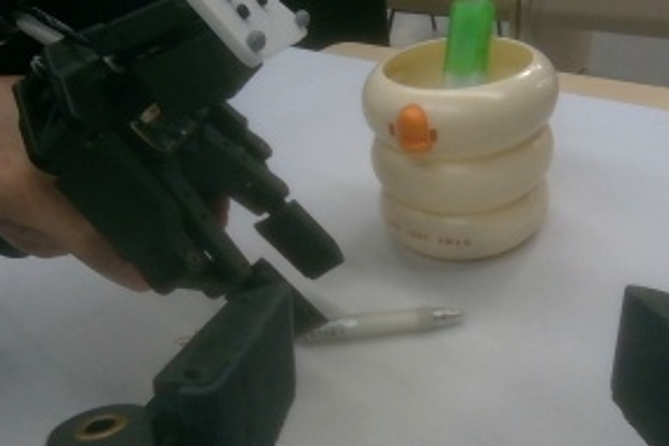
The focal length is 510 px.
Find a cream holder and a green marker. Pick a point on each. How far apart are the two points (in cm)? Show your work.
Cream holder: at (461, 151), depth ≈ 24.4 cm
Green marker: at (475, 38), depth ≈ 27.2 cm
Offset across the image ≈ 6.9 cm
Depth offset = 27.2 - 24.4 = 2.8 cm
Distance = √(offset across the image² + depth offset²) = √(6.9² + 2.8²) = 7.4 cm
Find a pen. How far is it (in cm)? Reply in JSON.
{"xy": [362, 325], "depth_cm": 25.6}
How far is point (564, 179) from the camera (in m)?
0.351
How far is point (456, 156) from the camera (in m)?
0.246
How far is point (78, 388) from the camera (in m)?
0.255
